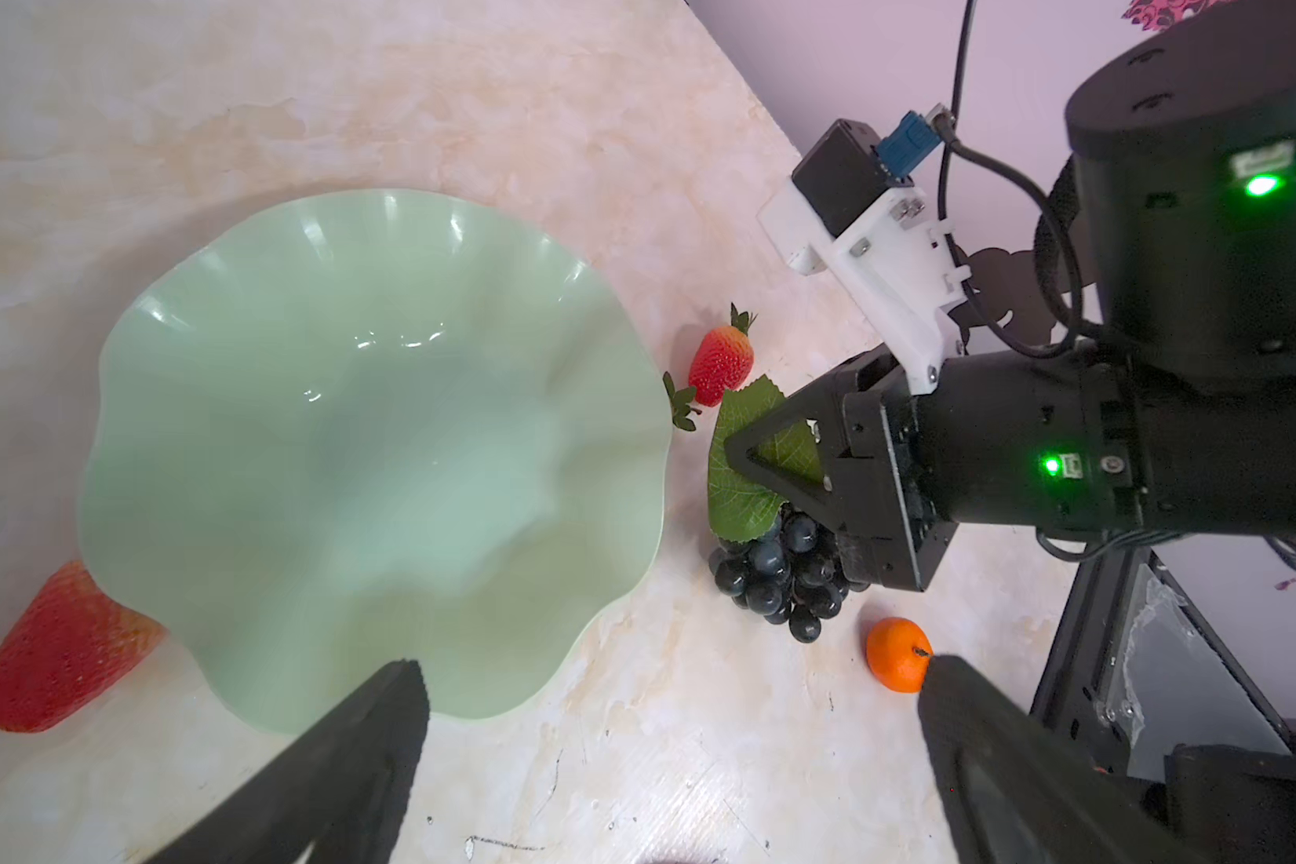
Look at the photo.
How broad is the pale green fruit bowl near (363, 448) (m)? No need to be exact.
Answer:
About 0.21 m.
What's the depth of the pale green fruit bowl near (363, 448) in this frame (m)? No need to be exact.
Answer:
About 0.27 m.
